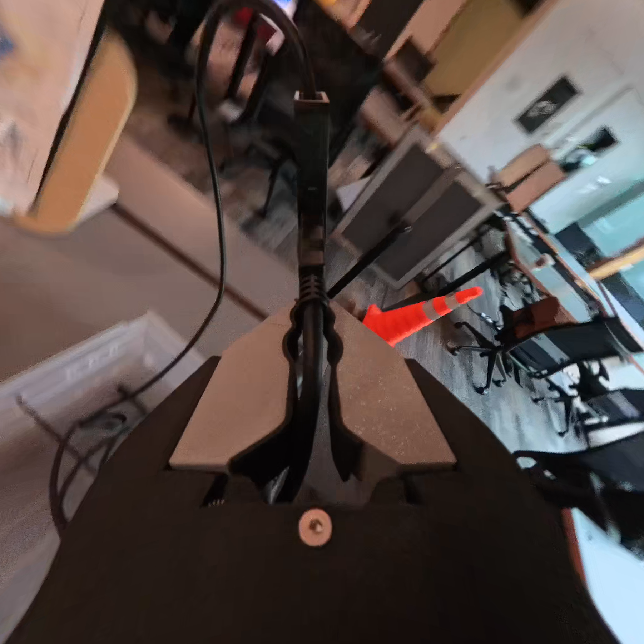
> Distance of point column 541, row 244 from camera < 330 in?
Yes.
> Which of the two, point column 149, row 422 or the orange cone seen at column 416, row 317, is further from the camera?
It's the orange cone seen at column 416, row 317.
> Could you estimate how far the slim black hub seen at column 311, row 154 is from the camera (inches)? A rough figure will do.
Looks like 4 in.
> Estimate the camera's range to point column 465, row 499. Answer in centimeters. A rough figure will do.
6 cm from the camera.
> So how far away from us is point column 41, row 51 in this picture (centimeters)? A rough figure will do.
I'd estimate 28 cm.
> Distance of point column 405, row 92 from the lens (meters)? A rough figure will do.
It's about 3.16 m away.
